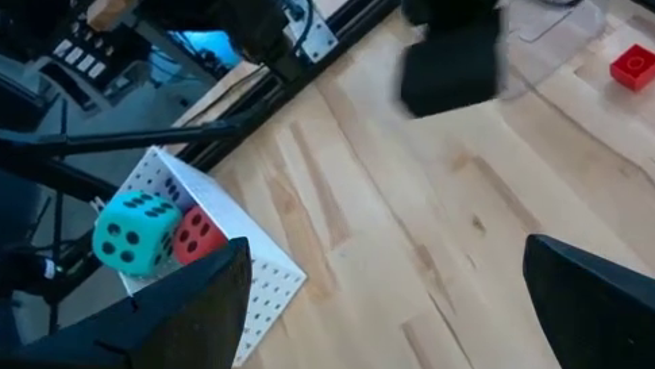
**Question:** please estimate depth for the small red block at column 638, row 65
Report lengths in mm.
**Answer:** About 425 millimeters.

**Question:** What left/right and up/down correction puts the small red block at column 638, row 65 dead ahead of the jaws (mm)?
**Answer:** Right by 266 millimeters; up by 19 millimeters.

